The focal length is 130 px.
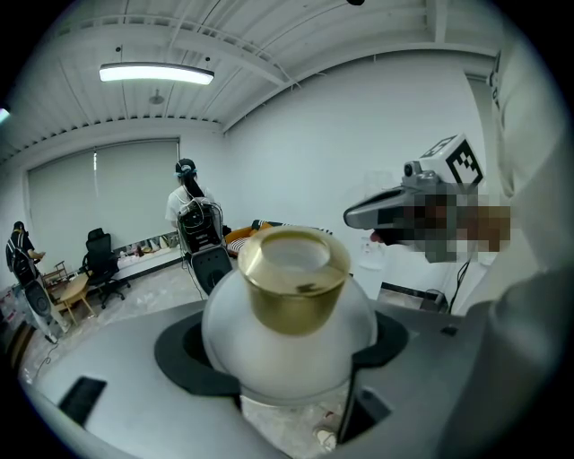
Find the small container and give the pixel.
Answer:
(287,314)

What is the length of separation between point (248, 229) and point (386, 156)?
8.198 ft

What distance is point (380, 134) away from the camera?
1086 mm

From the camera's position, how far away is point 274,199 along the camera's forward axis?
7.590 feet

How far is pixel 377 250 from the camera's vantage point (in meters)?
1.169

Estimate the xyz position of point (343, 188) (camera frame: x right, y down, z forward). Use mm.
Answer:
(679, -500, 1539)

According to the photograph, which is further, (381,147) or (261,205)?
(261,205)

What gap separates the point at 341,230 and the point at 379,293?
37.60 inches

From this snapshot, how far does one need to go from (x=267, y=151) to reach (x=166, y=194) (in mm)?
2284

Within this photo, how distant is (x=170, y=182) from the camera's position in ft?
7.482

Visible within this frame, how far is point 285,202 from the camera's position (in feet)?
7.138

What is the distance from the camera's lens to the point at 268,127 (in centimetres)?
197.2

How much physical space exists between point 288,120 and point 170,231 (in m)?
3.125

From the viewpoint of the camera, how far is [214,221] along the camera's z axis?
106.2cm

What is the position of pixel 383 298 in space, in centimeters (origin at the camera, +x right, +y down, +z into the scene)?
(116.1, 83.5, 133.0)

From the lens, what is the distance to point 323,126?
4.742 feet

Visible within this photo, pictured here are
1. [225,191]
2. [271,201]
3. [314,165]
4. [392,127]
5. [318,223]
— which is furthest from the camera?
[225,191]

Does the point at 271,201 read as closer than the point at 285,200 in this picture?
No
